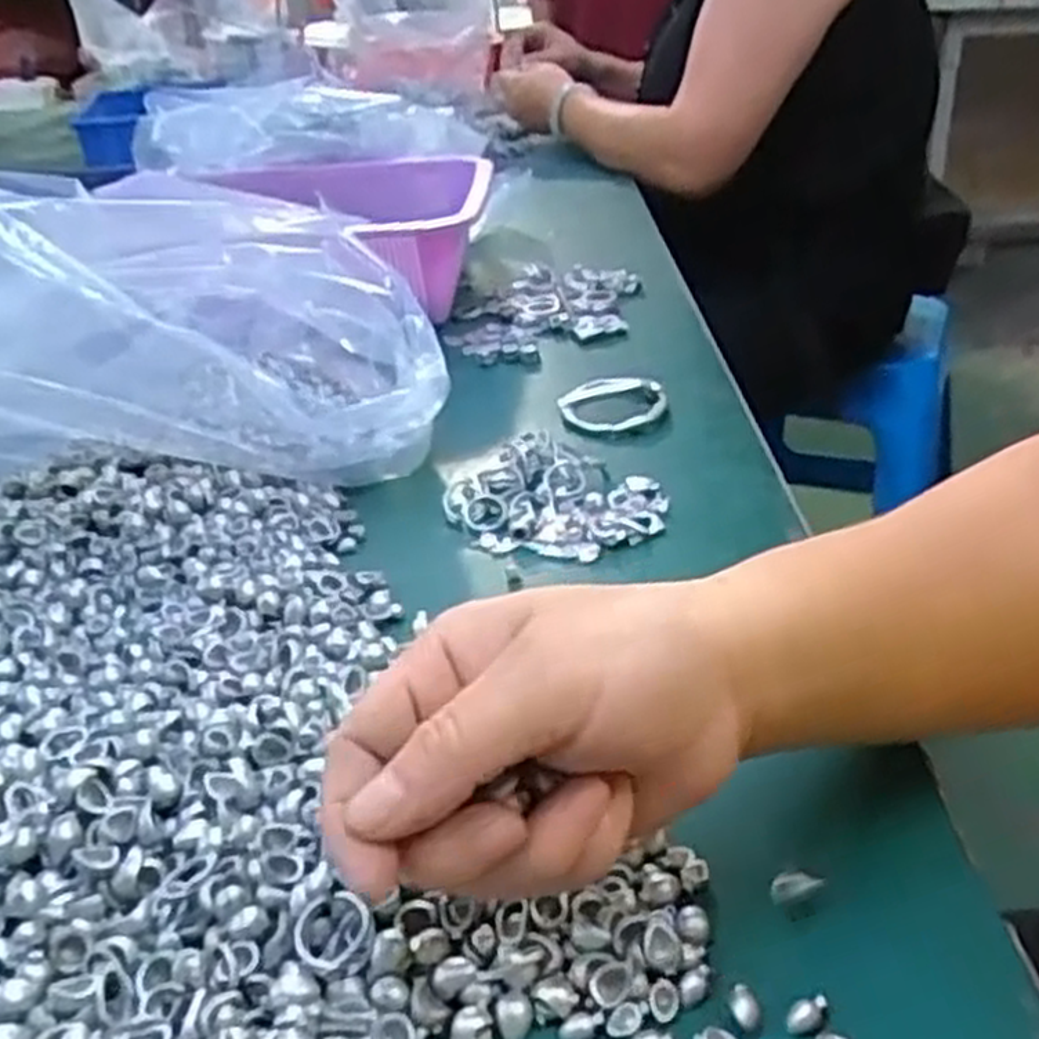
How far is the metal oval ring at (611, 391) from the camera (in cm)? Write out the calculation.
Edges: (557, 408), (669, 401)
Actual span: about 6.3 cm
Span in pixels = sqrt((669 - 557)^2 + (408 - 401)^2) = 112 px
Focal length: about 1070 px
Depth = focal length * actual span / span in pixels = 1070 * 6.3 / 112 = 60.2 cm
